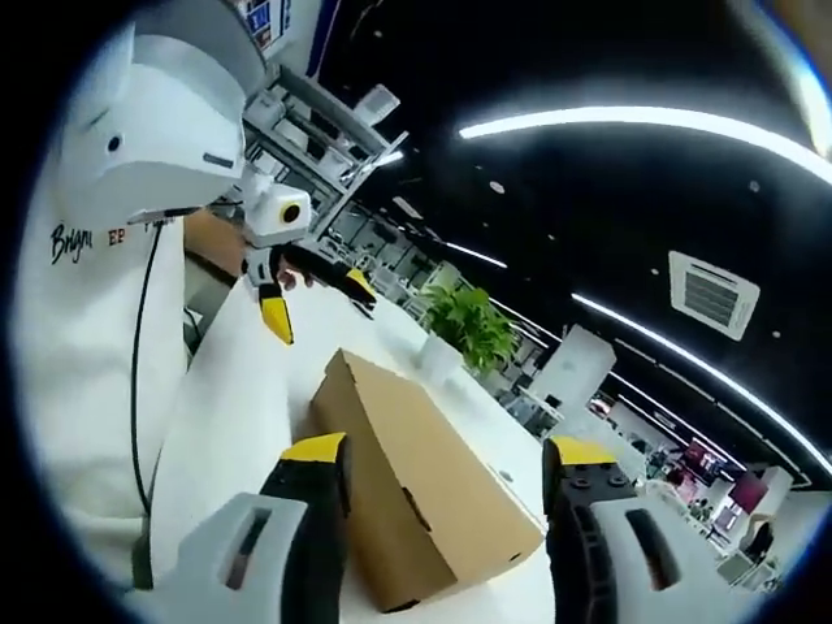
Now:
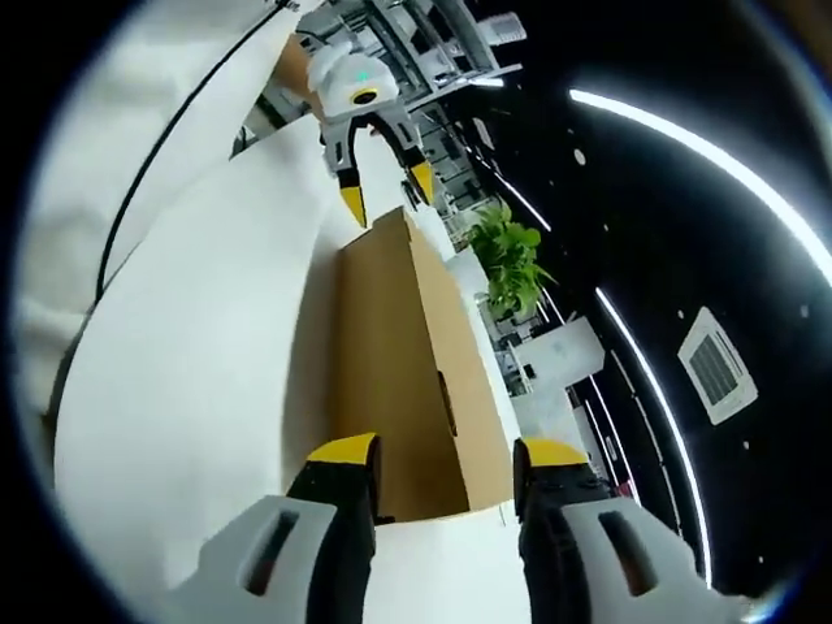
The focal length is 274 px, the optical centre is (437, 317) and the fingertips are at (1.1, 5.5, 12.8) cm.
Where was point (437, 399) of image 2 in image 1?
[407, 509]
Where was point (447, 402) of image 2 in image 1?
[415, 508]
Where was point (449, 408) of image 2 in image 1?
[418, 513]
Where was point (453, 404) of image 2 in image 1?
[420, 509]
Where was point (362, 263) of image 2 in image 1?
[329, 407]
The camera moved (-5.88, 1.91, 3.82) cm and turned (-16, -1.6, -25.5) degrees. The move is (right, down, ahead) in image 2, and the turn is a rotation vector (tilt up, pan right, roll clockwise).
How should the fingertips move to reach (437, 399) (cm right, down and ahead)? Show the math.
Match in image 1: (407, 509)
Lens distortion: too large to triangulate
Estimated depth: about 14.7 cm
Right of the camera: about 0.0 cm
Down from the camera: about 4.6 cm
From the fingertips = (right, down, depth) - fingertips = (0.0, 4.6, 14.7) - (1.1, 5.5, 12.8) = (-1.1, -0.9, 1.9) cm
Between the fingers? no
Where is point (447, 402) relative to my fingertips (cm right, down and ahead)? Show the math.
Match in image 1: (415, 508)
Lens distortion: too large to triangulate
Estimated depth: about 14.6 cm
Right of the camera: about 0.6 cm
Down from the camera: about 4.7 cm
From the fingertips = (right, down, depth) - fingertips = (0.6, 4.7, 14.6) - (1.1, 5.5, 12.8) = (-0.5, -0.8, 1.8) cm
Between the fingers? no
